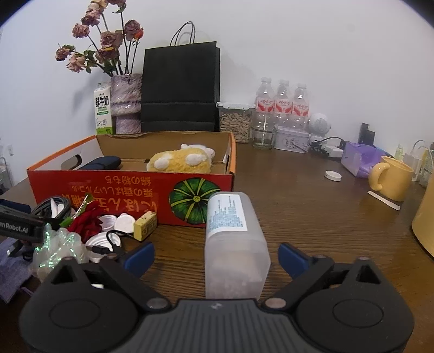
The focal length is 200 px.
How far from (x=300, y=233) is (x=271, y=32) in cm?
68.9

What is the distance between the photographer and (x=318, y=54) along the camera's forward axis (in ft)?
1.724

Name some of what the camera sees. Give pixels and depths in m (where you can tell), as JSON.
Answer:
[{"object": "yellow mug", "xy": [393, 179]}, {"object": "flower vase", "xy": [126, 103], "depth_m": 0.598}, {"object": "dark blue case", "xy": [103, 163], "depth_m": 0.354}, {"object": "black paper bag", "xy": [180, 87], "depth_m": 0.566}, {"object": "red cardboard box", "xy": [108, 187], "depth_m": 0.218}, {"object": "shiny wrapper", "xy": [57, 244], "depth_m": 0.128}]

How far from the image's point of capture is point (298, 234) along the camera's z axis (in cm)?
23.6

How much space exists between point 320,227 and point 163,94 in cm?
59.4

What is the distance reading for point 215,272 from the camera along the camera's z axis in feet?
0.442

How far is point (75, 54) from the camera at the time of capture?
16.66 inches

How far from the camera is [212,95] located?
56.0cm

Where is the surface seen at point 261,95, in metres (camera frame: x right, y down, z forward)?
(0.150, -0.343, 0.614)

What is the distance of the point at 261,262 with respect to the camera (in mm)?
125

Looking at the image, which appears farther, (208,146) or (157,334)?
(208,146)

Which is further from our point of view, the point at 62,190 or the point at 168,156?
the point at 168,156

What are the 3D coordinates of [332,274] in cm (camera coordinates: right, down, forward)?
(5.3, 3.7, 7.7)

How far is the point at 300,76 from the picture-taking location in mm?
583

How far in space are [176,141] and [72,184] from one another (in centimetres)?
24.8

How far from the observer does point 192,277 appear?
17.7 cm

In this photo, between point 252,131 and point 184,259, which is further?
point 252,131

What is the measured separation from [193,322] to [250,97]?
0.726 metres
